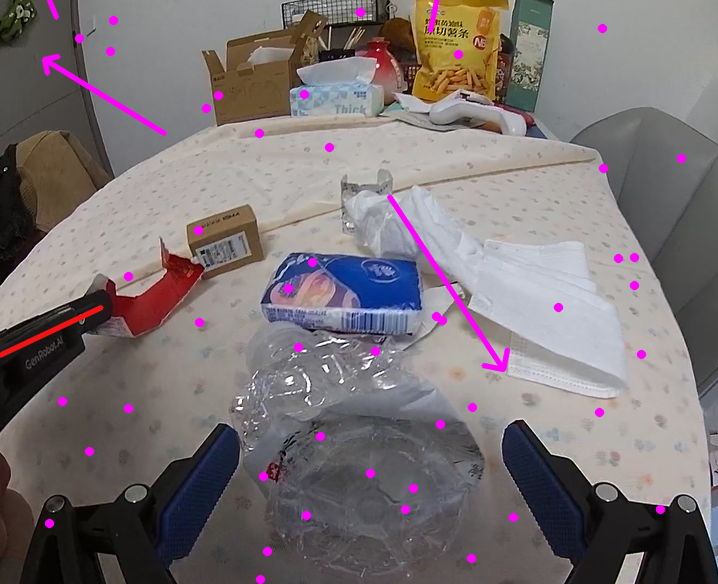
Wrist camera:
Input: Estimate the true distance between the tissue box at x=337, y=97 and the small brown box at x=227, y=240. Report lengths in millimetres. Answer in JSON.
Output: {"answer_mm": 381}
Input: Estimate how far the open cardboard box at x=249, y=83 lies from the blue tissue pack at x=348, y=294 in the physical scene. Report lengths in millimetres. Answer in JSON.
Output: {"answer_mm": 555}
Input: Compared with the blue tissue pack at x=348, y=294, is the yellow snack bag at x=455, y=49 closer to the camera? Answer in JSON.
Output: {"answer": false}
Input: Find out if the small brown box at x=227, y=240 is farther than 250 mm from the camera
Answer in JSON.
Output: {"answer": false}
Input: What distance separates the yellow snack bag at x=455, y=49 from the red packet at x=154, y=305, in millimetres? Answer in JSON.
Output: {"answer_mm": 743}
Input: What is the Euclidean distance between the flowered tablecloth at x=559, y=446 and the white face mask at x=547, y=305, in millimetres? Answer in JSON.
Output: {"answer_mm": 72}
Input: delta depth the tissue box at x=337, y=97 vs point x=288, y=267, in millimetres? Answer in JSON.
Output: {"answer_mm": 285}
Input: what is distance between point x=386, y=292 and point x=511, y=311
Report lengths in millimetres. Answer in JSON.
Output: {"answer_mm": 62}
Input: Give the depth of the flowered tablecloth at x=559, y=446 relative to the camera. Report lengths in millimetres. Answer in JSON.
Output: {"answer_mm": 118}
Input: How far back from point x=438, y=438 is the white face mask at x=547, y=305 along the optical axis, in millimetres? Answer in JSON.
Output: {"answer_mm": 53}
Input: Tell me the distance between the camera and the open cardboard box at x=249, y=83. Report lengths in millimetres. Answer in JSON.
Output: {"answer_mm": 498}
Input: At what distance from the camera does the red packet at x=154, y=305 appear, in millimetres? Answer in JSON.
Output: {"answer_mm": 179}
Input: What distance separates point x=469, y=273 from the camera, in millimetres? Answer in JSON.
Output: {"answer_mm": 164}
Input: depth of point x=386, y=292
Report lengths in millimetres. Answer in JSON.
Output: {"answer_mm": 150}
